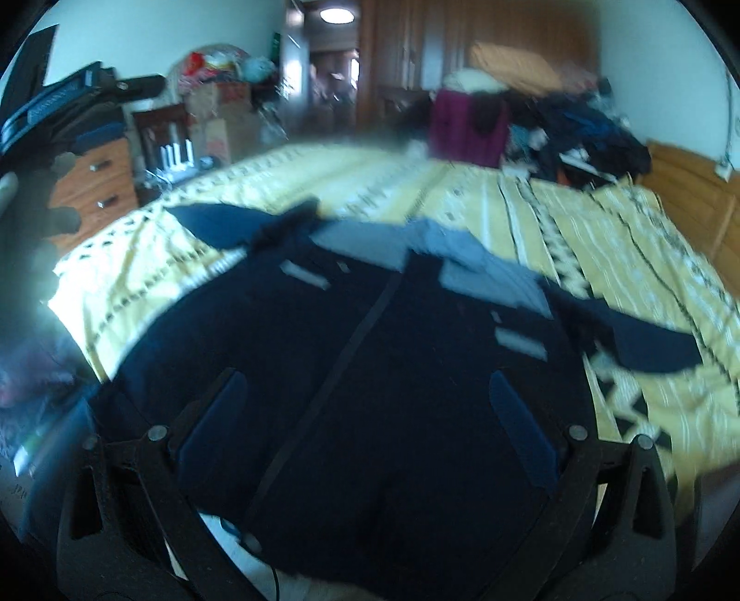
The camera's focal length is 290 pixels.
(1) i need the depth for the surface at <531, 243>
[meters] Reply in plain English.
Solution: Looking through the camera, the surface at <531, 243> is about 0.548 m away.
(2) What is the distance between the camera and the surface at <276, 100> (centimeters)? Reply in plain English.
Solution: The depth of the surface at <276, 100> is 177.2 cm.
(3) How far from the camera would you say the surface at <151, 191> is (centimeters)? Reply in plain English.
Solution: The range from the camera to the surface at <151, 191> is 110.0 cm.
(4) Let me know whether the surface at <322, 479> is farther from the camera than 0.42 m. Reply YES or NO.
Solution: NO
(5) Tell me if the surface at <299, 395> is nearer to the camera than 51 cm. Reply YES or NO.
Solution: YES
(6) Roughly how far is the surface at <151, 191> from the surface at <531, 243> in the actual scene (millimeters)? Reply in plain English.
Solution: Taking depth into account, the surface at <151, 191> and the surface at <531, 243> are 1664 mm apart.
